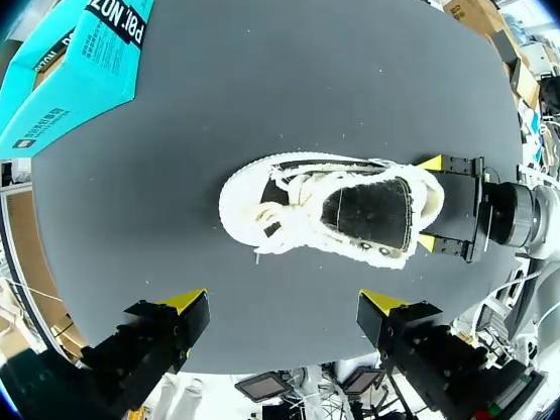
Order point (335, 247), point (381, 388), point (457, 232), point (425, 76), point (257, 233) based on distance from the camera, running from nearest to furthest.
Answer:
point (335, 247) < point (257, 233) < point (425, 76) < point (457, 232) < point (381, 388)

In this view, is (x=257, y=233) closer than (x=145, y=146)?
Yes

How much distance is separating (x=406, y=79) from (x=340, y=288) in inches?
12.48

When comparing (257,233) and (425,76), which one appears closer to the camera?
(257,233)

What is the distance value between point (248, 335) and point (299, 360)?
105 millimetres

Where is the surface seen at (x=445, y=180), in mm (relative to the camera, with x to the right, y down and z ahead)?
(252, -48, 253)

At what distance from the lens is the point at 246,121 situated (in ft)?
0.76

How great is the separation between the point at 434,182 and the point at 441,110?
0.468 feet

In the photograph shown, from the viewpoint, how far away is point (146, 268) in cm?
25.5

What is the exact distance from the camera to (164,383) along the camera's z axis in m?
1.18

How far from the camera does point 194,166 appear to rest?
0.24m

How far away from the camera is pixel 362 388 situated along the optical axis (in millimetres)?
858

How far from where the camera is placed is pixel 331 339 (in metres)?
0.29

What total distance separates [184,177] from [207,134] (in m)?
0.06

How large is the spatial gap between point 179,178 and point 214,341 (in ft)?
0.83

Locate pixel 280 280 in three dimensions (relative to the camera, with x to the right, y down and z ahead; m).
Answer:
(0.000, 0.090, 0.265)

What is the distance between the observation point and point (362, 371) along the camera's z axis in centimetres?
82.9

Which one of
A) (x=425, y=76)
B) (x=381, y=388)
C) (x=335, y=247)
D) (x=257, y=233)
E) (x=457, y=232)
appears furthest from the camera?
(x=381, y=388)

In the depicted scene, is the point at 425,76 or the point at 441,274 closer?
the point at 425,76

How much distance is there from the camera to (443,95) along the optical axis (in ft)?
0.75

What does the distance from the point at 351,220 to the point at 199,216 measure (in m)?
0.17

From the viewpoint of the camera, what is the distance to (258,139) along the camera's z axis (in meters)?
0.23

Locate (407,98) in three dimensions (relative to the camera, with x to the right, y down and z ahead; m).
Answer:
(0.176, -0.159, 0.230)
